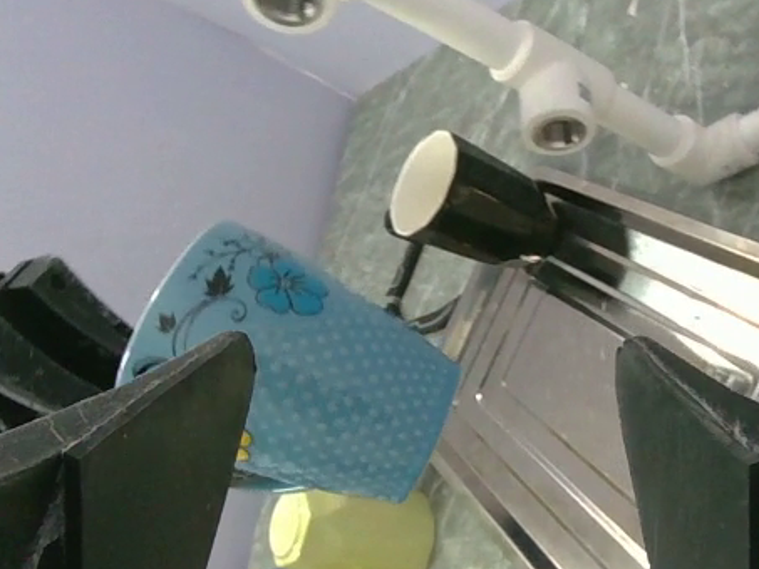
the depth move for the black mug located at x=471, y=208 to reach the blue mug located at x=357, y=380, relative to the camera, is closer
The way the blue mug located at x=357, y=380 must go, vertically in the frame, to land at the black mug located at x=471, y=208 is up.
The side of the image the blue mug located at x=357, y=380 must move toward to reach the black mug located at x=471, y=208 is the right.
